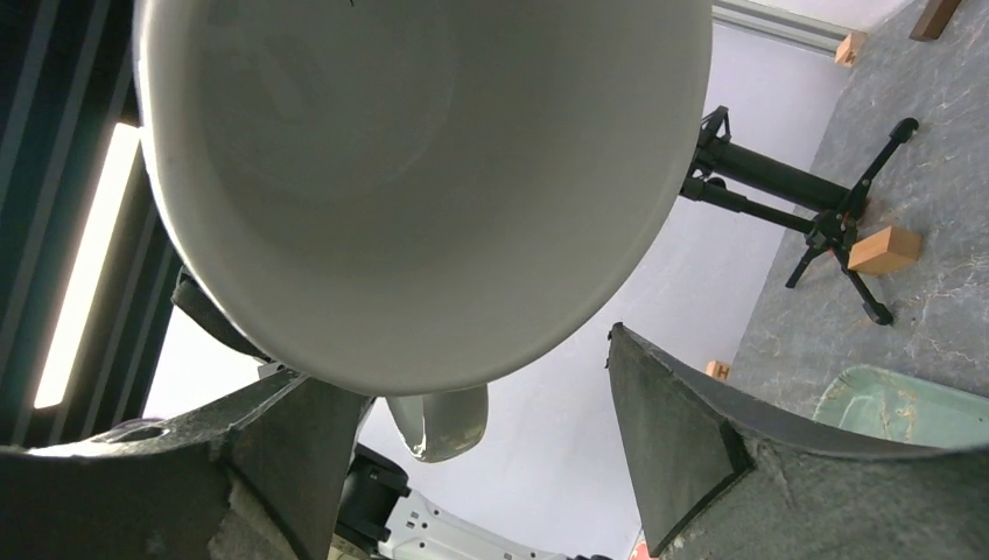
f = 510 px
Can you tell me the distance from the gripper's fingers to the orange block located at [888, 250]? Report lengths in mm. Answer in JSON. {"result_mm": 415}
